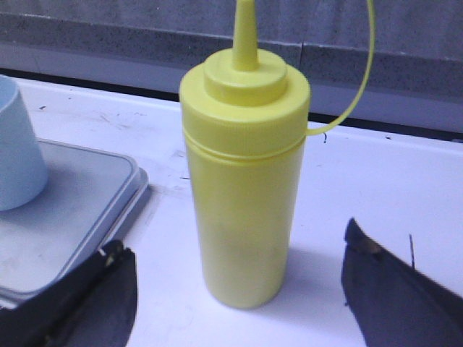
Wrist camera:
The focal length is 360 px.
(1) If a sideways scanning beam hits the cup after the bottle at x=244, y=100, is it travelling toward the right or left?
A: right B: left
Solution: B: left
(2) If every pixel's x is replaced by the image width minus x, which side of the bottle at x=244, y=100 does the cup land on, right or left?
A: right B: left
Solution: A: right
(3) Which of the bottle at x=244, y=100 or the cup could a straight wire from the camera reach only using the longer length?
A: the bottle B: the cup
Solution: B: the cup
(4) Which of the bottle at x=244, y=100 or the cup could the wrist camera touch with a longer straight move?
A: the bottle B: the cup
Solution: B: the cup
